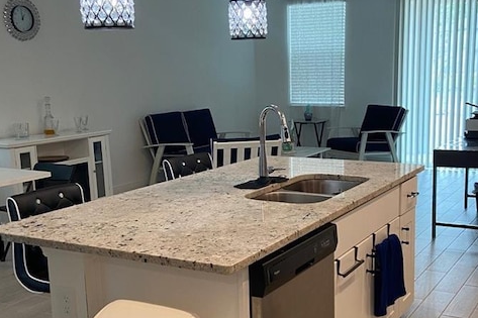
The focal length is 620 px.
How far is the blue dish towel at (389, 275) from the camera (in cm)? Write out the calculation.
Opposite edges: (387, 236), (386, 314)
True size ≈ 34.5 cm
Size in the image = √((387 − 386)² + (314 − 236)²) = 78 px
Distance = focal length × true size ÷ size in the image = 620 × 34.5 ÷ 78 = 274.2 cm
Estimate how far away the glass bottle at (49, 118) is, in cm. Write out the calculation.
Opposite edges: (48, 96), (49, 136)
True size ≈ 37.5 cm
Size in the image = √((49 − 48)² + (136 − 96)²) = 40 px
Distance = focal length × true size ÷ size in the image = 620 × 37.5 ÷ 40 = 581.2 cm
